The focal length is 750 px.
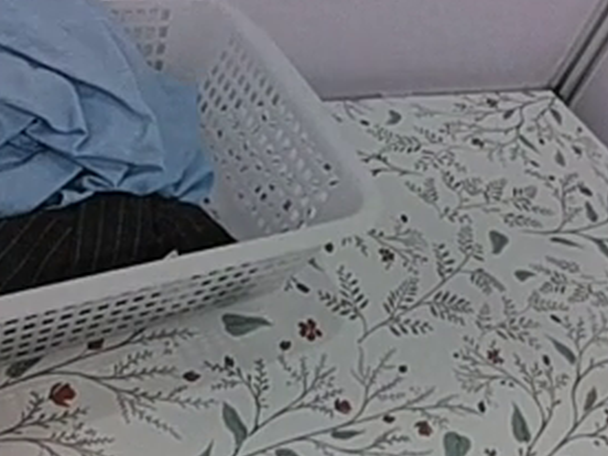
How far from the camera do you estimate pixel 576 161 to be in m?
0.780

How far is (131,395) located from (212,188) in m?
0.187

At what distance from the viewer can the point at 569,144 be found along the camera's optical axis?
2.625 ft

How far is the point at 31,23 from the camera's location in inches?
16.88

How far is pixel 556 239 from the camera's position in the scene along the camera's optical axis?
0.664m

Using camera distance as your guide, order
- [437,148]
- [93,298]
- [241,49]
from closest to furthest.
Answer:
[93,298] < [241,49] < [437,148]

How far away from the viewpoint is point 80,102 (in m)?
0.434

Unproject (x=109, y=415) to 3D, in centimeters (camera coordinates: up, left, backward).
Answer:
(-10.5, 11.3, -41.2)

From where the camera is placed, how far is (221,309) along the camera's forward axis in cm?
49.2

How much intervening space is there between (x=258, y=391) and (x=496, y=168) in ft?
1.221

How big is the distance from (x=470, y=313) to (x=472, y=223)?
10.7cm

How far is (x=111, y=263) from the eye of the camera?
0.407m

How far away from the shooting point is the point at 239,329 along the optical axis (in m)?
0.484

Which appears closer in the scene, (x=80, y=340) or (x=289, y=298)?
(x=80, y=340)

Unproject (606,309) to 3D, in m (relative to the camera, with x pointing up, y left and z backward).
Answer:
(-0.071, -0.264, -0.617)

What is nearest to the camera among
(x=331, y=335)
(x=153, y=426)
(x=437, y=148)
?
(x=153, y=426)

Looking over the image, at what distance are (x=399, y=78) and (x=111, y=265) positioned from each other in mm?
454

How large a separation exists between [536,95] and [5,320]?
0.707 metres

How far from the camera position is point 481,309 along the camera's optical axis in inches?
22.30

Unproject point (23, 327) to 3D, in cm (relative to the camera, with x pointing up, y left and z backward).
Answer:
(-4.8, 14.3, -36.1)

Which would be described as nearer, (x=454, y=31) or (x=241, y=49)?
(x=241, y=49)

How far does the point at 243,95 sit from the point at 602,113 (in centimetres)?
54.8

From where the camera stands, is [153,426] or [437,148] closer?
[153,426]
